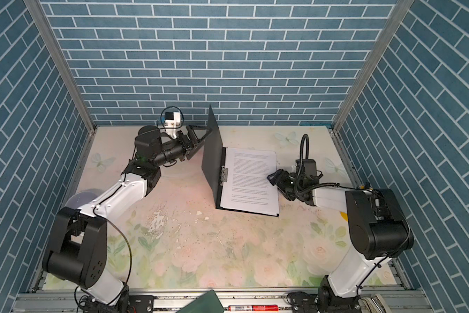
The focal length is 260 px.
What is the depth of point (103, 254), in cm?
48.5
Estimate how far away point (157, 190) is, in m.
0.685
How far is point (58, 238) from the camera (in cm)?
45.8
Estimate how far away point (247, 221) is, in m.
0.935
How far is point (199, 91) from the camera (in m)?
1.125
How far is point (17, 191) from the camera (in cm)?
77.4
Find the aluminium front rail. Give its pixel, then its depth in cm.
(50, 310), 76.1 cm
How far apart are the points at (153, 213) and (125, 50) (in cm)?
62.7
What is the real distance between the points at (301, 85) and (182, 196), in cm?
69.6
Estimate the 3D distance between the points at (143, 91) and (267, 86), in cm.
53.9
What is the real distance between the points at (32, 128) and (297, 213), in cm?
97.3
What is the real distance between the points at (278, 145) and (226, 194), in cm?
37.2
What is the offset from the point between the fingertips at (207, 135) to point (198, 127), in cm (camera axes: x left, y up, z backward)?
2.5, 1.8, 6.4
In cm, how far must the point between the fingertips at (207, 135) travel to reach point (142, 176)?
25.3
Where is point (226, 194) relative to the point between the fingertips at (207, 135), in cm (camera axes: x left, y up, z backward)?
-7.8, -21.7, -19.9
